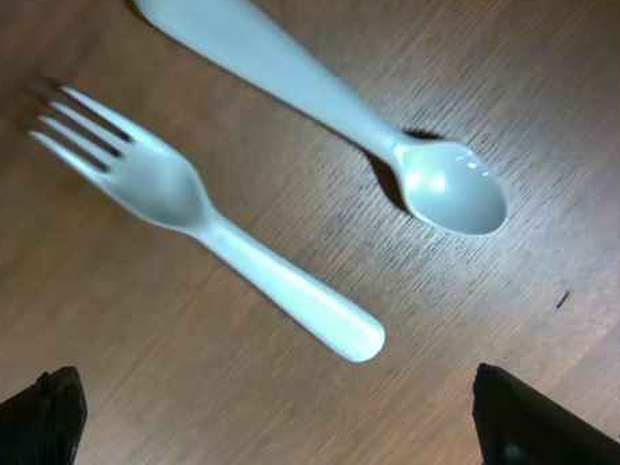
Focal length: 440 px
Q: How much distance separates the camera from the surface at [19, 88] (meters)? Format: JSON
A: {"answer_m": 0.124}
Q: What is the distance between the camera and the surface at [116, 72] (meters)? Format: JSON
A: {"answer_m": 0.132}
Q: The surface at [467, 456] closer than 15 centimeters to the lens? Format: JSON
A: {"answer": false}
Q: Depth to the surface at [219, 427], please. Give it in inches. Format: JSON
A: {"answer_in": 7.7}
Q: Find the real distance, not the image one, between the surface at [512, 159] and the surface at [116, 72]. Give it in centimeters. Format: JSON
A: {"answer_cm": 16.2}
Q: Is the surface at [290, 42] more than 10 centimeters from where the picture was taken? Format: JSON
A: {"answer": true}
